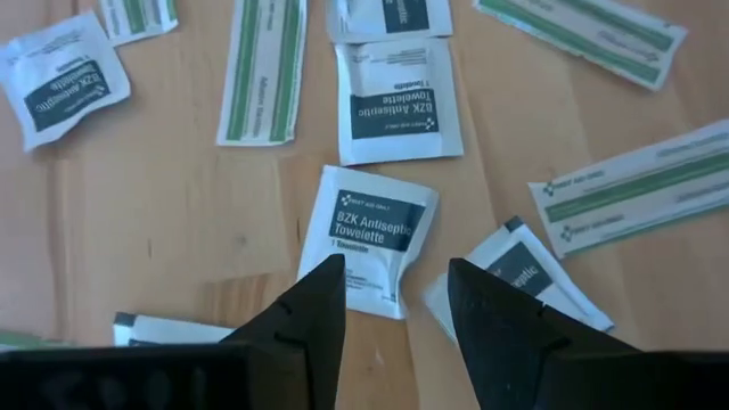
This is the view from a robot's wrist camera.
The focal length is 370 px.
Estimate depth: the point at column 567, row 333. 6.3cm
Say the depth of the point at column 445, row 56. 16.5cm
Work out how far the point at column 650, row 264 is from the camera's viewpoint. 14.8cm
the point at column 182, row 212 further than 9cm from cam
(Y/N) Y
how far away is the point at column 562, row 229 from the camera in this shot 15.1cm
What is the distance between the camera and the point at column 483, row 367? 8.2cm
